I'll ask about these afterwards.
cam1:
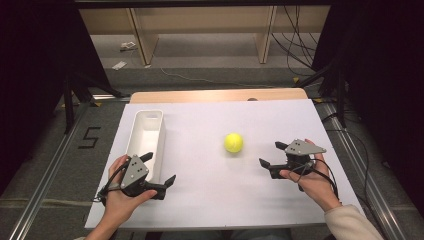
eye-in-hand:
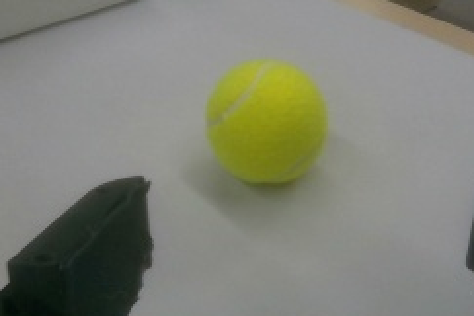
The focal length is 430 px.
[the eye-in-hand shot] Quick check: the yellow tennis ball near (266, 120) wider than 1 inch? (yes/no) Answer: yes
